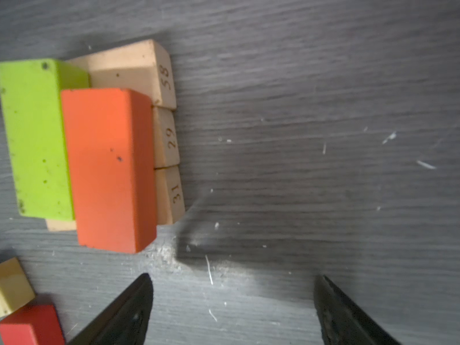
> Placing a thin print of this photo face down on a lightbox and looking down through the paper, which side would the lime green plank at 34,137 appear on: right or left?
Right
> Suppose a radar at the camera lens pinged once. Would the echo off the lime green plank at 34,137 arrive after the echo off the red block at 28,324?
No
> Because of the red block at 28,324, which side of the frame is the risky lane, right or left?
Left
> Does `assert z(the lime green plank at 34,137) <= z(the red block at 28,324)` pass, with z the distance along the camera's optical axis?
Yes
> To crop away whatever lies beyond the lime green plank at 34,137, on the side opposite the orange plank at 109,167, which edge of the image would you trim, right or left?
Left
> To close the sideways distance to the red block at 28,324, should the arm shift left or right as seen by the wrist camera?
Left
